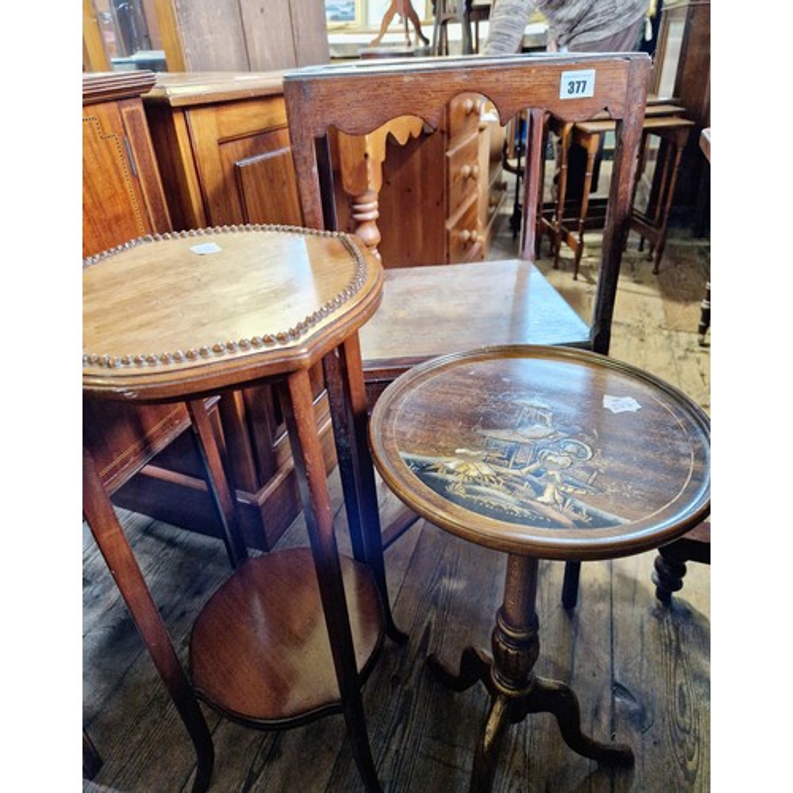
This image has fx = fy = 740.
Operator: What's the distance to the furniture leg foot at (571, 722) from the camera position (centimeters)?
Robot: 104.0 centimeters
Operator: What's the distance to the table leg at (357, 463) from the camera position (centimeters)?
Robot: 106.3 centimeters
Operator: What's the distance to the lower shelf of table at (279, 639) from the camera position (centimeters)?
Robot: 112.7 centimeters
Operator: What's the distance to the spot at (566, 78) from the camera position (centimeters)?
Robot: 108.2 centimeters
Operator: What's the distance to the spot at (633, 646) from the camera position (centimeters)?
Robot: 123.8 centimeters
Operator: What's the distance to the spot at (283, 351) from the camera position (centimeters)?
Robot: 74.9 centimeters
